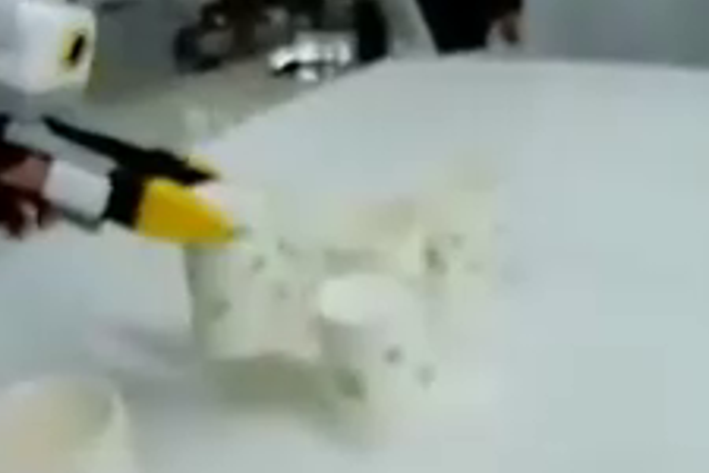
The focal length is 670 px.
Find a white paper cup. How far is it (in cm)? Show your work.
Location: (379, 357)
Edges: (353, 276), (395, 418)
Size in pixels = sqrt((395 - 353)**2 + (418 - 276)**2) = 148 px
True size ~ 7.8 cm
Depth = focal length * true size / size in pixels = 670 * 7.8 / 148 = 35.3 cm
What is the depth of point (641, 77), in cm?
103.2
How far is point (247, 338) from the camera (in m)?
0.354
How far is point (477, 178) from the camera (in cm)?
47.4
